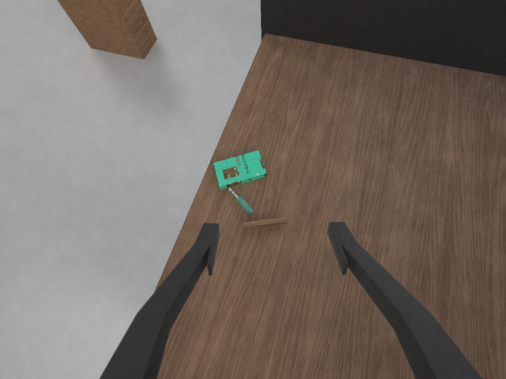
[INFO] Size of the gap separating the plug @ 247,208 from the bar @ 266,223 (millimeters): 18 millimeters
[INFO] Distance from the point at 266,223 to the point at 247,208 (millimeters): 51 millimeters
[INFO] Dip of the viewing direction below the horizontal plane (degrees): 67 deg
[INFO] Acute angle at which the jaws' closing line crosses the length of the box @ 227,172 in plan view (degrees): 16 deg
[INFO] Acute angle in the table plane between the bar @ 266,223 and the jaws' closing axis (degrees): 6 deg
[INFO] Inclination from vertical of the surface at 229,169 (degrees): 90 deg
